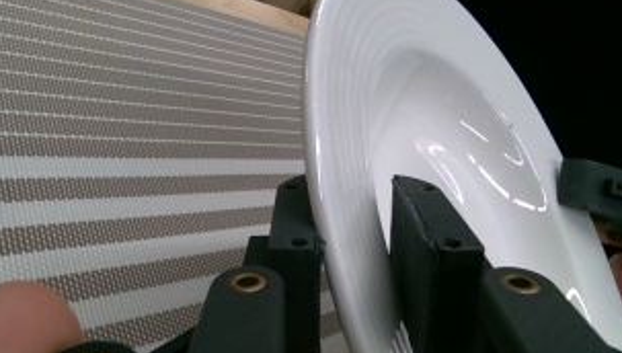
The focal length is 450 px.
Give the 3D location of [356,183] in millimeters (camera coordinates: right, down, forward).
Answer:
(10, 2, 97)

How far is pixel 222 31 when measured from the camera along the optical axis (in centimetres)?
34.7

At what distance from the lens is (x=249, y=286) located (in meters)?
0.073

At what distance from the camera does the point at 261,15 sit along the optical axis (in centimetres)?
40.5

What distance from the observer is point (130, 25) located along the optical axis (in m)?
0.285

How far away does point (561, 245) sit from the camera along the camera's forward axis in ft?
0.691

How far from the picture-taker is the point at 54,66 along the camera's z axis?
228 mm

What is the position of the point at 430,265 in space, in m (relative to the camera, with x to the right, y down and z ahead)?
(0.021, 0.016, 0.078)

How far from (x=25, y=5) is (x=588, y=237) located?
12.53 inches

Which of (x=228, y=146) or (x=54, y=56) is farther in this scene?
(x=228, y=146)

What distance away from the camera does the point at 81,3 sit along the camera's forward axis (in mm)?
270

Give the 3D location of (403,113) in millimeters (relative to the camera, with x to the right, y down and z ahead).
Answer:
(38, -26, 184)

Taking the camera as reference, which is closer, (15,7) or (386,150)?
(386,150)

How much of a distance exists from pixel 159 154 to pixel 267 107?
0.106 m

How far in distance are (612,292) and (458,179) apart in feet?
0.319

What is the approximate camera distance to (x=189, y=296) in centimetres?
19.3

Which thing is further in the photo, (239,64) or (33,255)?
(239,64)

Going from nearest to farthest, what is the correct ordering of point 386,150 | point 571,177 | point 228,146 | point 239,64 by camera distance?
point 386,150, point 571,177, point 228,146, point 239,64

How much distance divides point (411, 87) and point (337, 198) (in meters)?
0.108

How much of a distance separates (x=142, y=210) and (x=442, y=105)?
144 millimetres

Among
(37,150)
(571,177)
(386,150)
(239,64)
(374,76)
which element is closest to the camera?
(374,76)

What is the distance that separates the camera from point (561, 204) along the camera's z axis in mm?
219

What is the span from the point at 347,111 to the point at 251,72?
0.240 m
